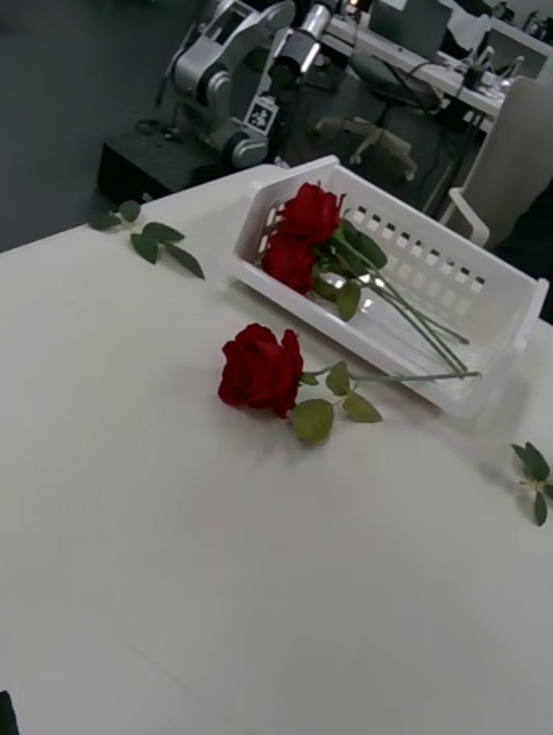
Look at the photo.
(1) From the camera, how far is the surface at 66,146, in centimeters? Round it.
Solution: Roughly 264 cm.
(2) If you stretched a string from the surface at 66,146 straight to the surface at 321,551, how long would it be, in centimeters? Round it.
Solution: My estimate is 254 cm.
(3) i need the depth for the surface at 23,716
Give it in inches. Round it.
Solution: 14 in from the camera.
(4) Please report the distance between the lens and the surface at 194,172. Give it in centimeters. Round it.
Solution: Estimated at 244 cm.
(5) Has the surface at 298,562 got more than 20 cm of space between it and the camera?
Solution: Yes.
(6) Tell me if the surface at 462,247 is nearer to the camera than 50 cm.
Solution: No.
